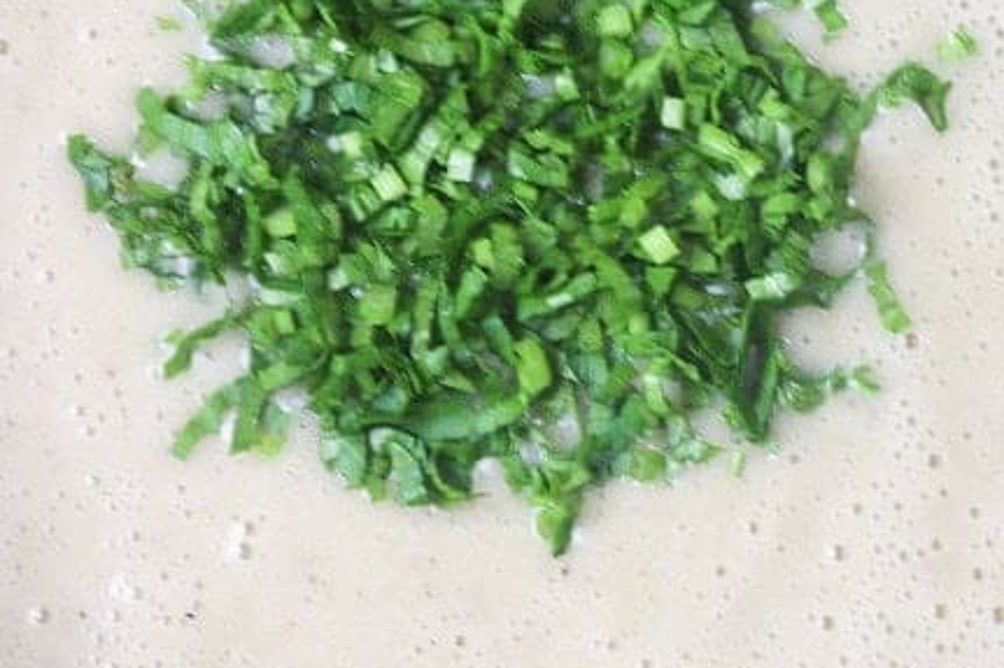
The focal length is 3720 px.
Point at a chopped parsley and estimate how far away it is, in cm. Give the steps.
Location: (504, 173)
Edge pixels: (96, 208), (939, 122)
Apparent size = sqrt((939 - 96)^2 + (208 - 122)^2) = 847 px
Real size: about 11.3 cm
Depth = focal length * real size / apparent size = 3720 * 11.3 / 847 = 49.6 cm
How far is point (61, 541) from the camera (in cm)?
50.2
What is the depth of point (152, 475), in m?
0.50
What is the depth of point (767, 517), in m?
0.50
